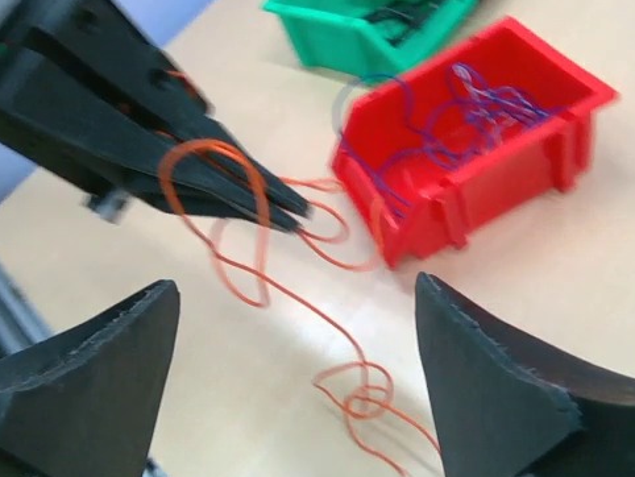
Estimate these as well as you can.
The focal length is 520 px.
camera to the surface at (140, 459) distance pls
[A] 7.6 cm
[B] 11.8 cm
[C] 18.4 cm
[B] 11.8 cm
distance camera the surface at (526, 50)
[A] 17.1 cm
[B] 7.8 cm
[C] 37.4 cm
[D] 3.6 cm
[C] 37.4 cm
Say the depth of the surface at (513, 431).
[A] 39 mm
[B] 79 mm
[B] 79 mm
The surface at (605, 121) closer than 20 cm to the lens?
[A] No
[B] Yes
[A] No
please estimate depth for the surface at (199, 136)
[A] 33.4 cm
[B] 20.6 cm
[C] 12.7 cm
[B] 20.6 cm
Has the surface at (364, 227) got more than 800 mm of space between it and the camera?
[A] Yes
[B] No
[B] No
